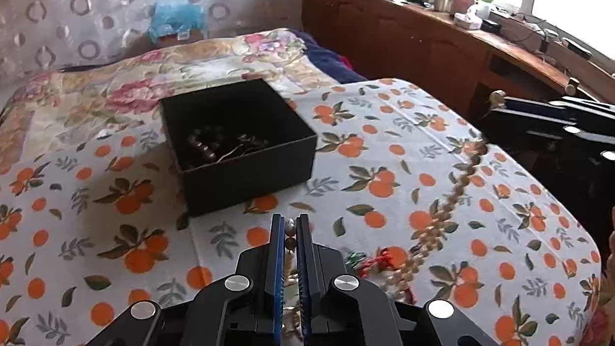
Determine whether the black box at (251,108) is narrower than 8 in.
Yes
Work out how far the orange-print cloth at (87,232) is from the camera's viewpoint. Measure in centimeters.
Roughly 23.0 cm from the viewpoint.
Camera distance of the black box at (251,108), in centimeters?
Estimated at 36.2 cm.
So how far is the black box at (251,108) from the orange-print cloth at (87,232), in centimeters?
About 23.3 cm, straight-line.
